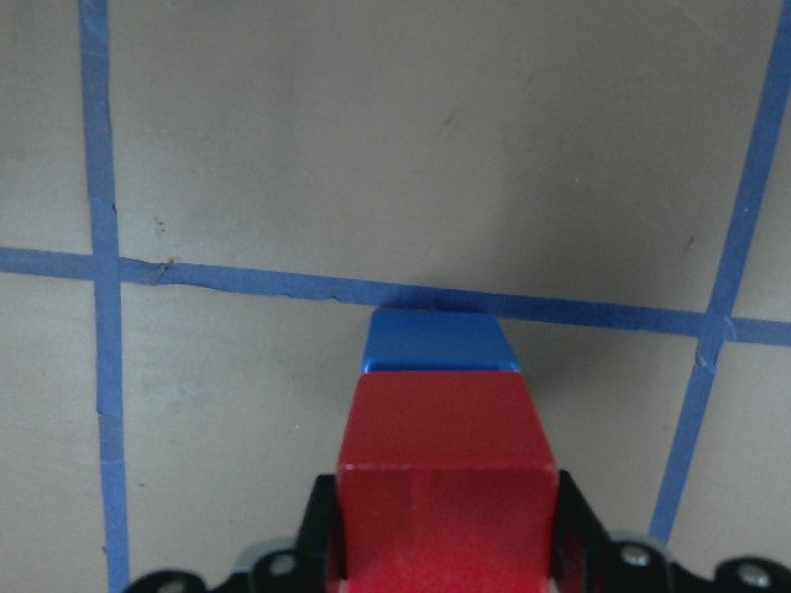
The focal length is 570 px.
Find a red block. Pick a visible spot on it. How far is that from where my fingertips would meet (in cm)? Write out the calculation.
Where the fingertips would meet: at (440, 505), depth ≈ 16.0 cm
Red block: at (449, 470), depth ≈ 12.5 cm
Ahead = object depth − fingertip depth = 12.5 − 16.0 = -3.5 cm
Right of the fingertips ≈ -0.1 cm
Down from the fingertips ≈ -2.0 cm
Straight-line distance = √(ahead² + right² + down²) = √((-3.5)² + (-0.1)² + (-2.0)²) = 4.0 cm
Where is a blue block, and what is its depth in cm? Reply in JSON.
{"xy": [408, 340], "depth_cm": 19.2}
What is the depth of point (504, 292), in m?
0.222
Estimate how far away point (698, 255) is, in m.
0.217
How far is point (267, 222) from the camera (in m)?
0.214
